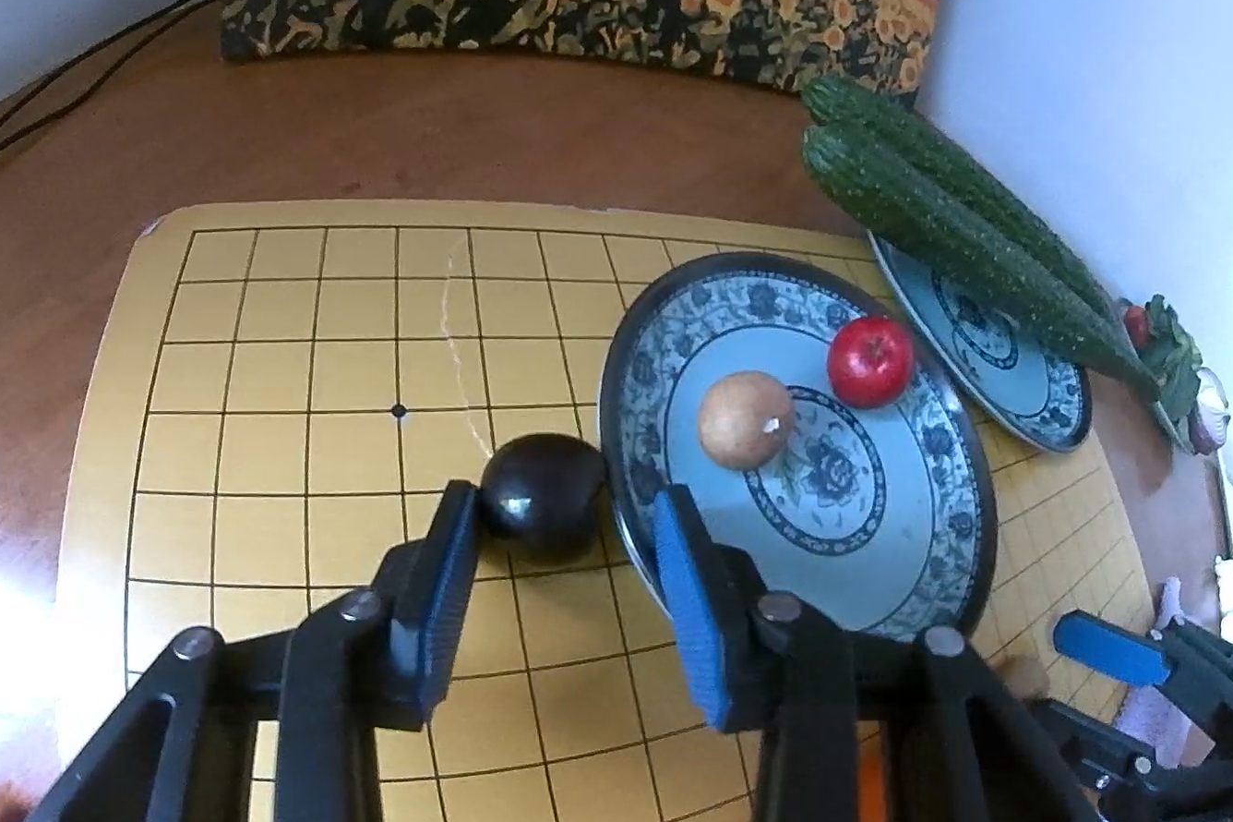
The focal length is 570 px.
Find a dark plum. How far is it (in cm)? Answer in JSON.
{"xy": [545, 496], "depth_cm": 11.2}
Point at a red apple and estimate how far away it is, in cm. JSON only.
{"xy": [870, 360], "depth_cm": 15.1}
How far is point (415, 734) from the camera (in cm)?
9.7
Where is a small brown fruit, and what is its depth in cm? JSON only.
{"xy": [746, 417], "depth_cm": 13.1}
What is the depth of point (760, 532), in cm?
13.9
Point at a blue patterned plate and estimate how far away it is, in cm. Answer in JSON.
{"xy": [901, 554], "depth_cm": 14.3}
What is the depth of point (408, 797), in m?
0.09
